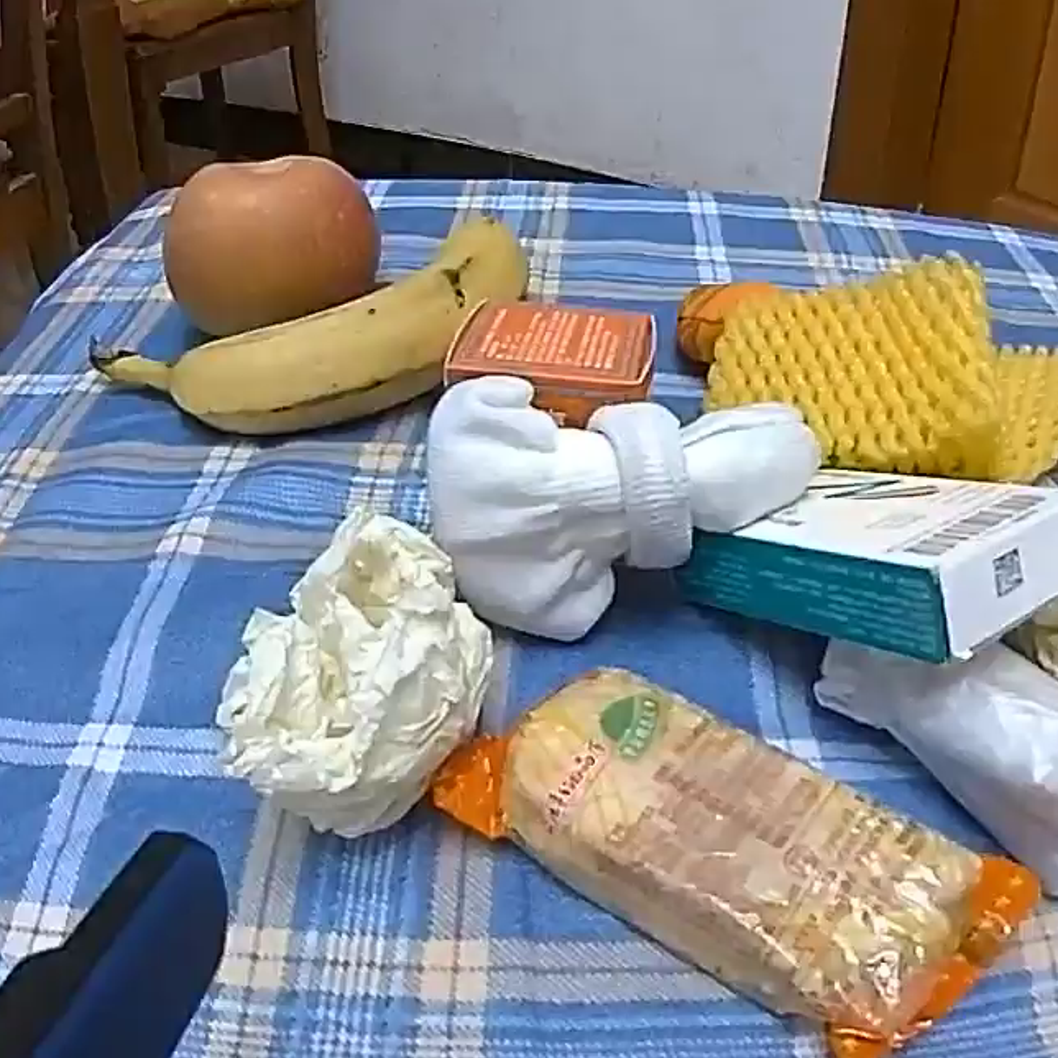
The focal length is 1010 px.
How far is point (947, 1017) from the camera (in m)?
0.165
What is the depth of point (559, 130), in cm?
162.8
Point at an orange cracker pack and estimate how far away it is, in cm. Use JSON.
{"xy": [748, 866], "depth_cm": 16.6}
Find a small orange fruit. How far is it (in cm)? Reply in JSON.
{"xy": [715, 324], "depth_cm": 30.4}
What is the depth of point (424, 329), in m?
0.284
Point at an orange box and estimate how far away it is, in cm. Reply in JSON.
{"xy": [559, 357], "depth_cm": 24.2}
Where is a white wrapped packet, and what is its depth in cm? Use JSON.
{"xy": [994, 743], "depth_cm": 18.2}
